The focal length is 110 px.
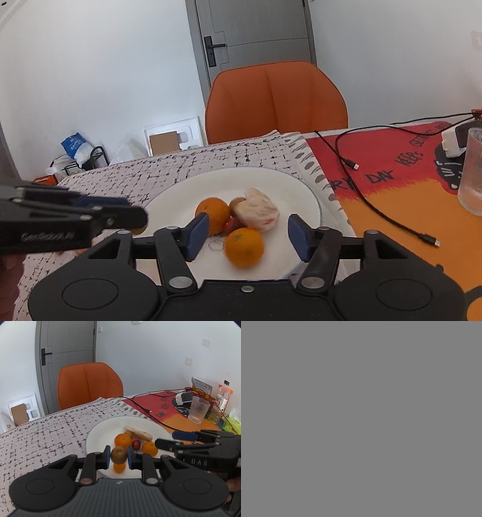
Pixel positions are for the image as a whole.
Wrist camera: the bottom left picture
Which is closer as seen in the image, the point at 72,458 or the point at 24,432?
the point at 72,458

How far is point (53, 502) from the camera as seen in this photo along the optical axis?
0.037 meters

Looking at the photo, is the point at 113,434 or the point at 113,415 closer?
the point at 113,434

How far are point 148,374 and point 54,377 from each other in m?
1.211

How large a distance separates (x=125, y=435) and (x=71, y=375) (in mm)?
554

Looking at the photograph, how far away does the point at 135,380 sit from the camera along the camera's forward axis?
3.447 ft

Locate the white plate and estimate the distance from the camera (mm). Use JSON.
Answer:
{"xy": [105, 426], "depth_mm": 294}

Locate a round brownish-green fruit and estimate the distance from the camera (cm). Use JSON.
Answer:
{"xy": [118, 455], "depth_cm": 12.4}

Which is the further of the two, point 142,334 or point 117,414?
point 142,334

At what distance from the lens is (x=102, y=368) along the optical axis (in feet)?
2.433

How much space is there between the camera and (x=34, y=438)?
0.265m

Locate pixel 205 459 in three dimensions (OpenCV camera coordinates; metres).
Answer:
(0.092, 0.041, 0.089)

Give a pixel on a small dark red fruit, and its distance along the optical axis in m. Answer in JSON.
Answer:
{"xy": [136, 443], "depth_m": 0.252}

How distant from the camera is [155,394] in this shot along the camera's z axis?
25.10 inches

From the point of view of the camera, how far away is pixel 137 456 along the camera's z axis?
0.342 ft

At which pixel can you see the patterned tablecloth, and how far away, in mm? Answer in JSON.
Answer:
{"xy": [45, 429], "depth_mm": 302}

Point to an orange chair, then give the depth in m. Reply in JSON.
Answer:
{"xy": [89, 384], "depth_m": 0.721}

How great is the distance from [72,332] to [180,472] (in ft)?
5.723

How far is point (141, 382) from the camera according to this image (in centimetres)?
100.5

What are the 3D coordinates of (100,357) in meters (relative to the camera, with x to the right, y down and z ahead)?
(-0.268, -0.899, 1.385)

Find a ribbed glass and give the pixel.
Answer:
(198, 410)

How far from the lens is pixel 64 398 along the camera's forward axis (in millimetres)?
551

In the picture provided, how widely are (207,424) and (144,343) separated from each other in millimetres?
826
